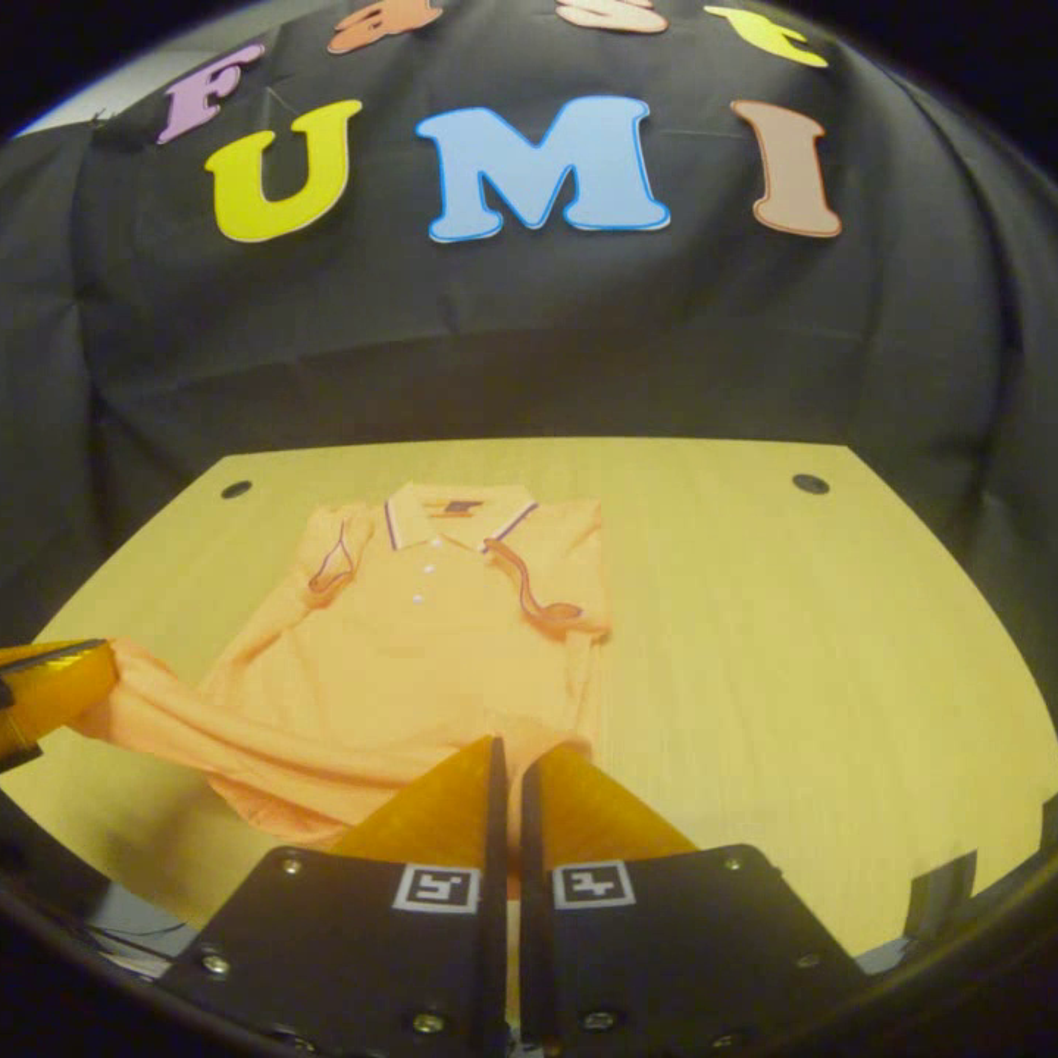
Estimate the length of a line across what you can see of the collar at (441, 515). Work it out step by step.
Real span ~ 15.7 cm
Edge pixels: (385, 515), (523, 517)
Apparent span = sqrt((523 - 385)**2 + (517 - 515)**2) = 138 px
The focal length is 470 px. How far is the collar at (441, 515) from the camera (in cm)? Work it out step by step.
Distance = focal length * real span / apparent span = 470 * 15.7 / 138 = 53.5 cm
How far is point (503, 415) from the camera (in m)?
0.713
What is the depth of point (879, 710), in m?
0.251
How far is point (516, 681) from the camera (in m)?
0.329
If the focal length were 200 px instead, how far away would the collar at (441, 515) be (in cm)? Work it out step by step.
Distance = focal length * real span / apparent span = 200 * 15.7 / 138 = 22.8 cm
